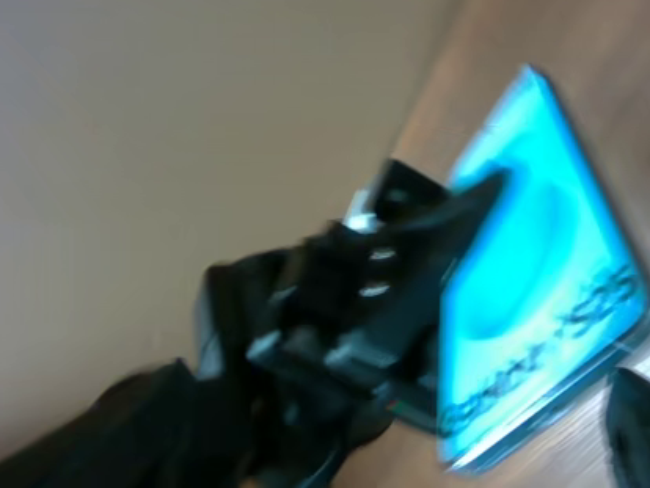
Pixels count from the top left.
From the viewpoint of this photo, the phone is 151 mm away.
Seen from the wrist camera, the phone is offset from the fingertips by 45 mm right.
